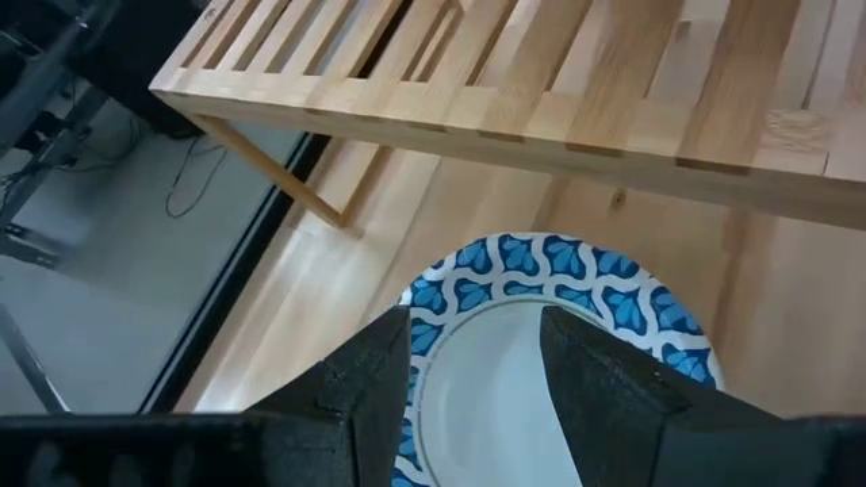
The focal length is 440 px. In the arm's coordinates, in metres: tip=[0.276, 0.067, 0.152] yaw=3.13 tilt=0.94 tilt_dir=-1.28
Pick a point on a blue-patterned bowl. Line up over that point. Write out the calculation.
Blue-patterned bowl: pixel (521, 271)
Going straight down, the gripper lands at: (569, 422)
Offset right in the picture ≈ -0.011 m
Offset up in the picture ≈ 0.079 m
Picture right, in the arm's axes = (cos(yaw), sin(yaw)) = (cos(3.13), sin(3.13)) = (-1.000, 0.012)
Picture up, in the arm's axes = (-sin(yaw), cos(yaw)) = (-0.012, -1.000)
Move = offset right × picture right + offset up × picture up = -0.011 × (-1.000, 0.012) + 0.079 × (-0.012, -1.000) = (0.010, -0.079) m
Goal = tip + move = (0.276, 0.067) + (0.010, -0.079) = (0.286, -0.012) m
Distance to move = √(0.010² + (-0.079)²) = 0.080 m
Already lined up (within 0.02 m)? 0.080 ≥ 0.02, so no
